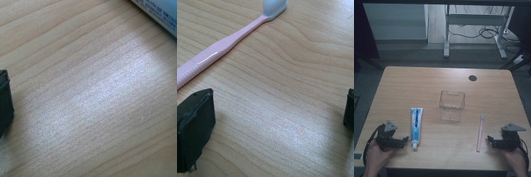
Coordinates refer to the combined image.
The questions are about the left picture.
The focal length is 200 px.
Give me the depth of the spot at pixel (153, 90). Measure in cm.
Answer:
Approximately 10.7 centimeters.
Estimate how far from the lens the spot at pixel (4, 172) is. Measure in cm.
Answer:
Approximately 9.1 centimeters.
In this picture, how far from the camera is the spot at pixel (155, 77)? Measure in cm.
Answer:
Approximately 11.0 centimeters.
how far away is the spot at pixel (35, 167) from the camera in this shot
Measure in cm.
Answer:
Approximately 9.2 centimeters.
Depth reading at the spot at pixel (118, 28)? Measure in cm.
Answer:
Approximately 12.1 centimeters.
